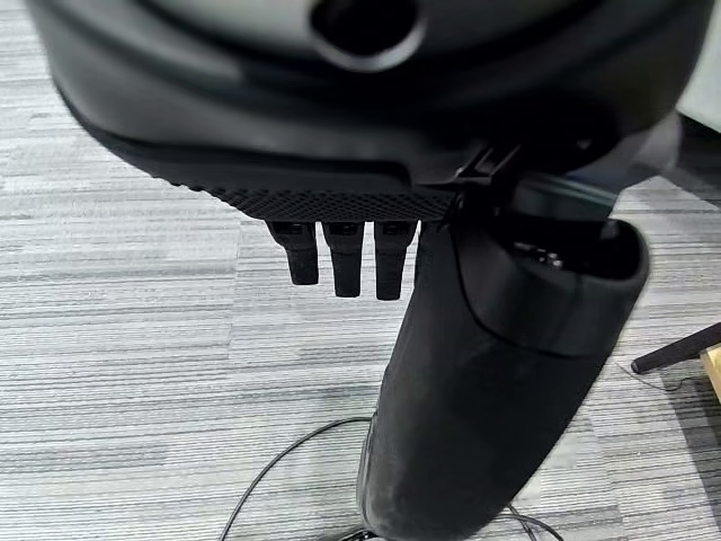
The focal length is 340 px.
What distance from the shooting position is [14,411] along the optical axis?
47.8 centimetres

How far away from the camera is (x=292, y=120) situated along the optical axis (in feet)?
0.17

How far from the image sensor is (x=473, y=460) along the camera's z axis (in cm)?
7.2

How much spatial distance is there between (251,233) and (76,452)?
405 mm

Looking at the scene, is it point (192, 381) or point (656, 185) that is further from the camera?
point (656, 185)

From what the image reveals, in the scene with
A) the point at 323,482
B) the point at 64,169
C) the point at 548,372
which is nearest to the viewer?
the point at 548,372

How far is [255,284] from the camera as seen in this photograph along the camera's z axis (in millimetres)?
585

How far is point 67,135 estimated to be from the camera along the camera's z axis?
0.72 m

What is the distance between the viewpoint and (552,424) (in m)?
0.07

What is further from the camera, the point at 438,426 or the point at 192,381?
the point at 192,381

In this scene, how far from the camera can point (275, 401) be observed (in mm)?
504

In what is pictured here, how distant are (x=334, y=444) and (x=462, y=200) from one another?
1.606ft

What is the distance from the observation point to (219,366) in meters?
0.52

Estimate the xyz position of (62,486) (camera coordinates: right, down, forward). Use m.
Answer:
(-0.414, 0.266, 0.442)

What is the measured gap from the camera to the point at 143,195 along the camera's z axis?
0.66 meters

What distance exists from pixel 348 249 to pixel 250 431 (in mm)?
441

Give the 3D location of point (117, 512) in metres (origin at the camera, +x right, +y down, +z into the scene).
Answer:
(-0.332, 0.292, 0.434)

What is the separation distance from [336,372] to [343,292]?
1.204ft

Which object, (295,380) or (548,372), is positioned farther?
(295,380)

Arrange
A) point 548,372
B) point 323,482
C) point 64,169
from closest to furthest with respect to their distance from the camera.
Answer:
point 548,372 < point 323,482 < point 64,169

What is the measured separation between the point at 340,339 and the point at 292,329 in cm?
8.1

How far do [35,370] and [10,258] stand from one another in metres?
0.23

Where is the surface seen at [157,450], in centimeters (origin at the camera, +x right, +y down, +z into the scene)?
(-30.2, 22.8, 46.9)
